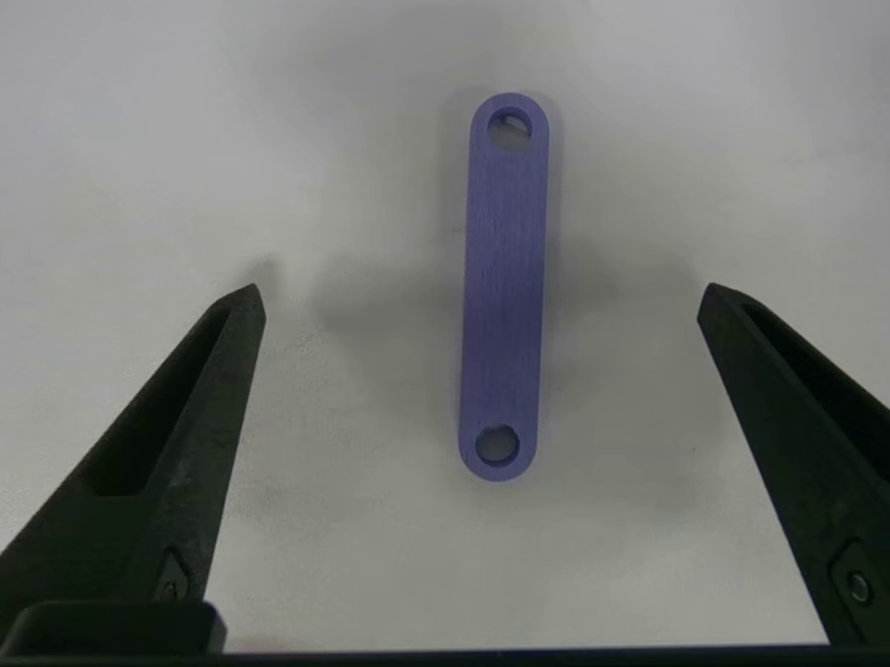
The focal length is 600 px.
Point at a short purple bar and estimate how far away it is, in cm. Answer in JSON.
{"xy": [506, 169], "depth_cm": 13.6}
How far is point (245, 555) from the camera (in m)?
0.14
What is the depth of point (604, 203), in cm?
14.3
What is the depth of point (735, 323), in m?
0.11
